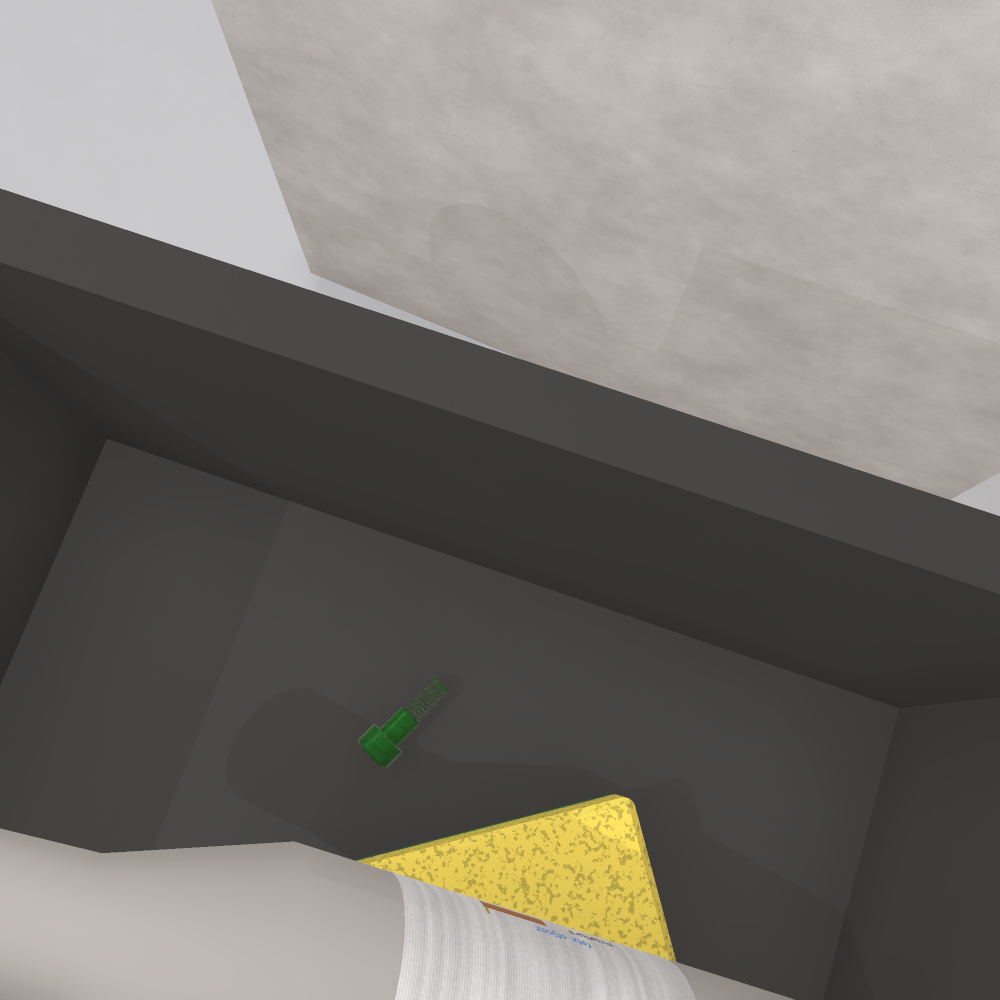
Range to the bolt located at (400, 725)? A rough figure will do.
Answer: about 14 inches
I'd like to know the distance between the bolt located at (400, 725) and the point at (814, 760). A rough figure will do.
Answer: about 5 inches
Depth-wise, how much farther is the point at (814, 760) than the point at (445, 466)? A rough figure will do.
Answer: about 4 inches
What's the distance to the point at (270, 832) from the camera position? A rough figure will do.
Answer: about 14 inches
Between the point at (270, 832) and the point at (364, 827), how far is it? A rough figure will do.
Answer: about 1 inch
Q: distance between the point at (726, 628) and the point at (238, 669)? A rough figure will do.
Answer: about 6 inches
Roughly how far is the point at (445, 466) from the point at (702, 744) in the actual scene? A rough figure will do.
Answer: about 6 inches
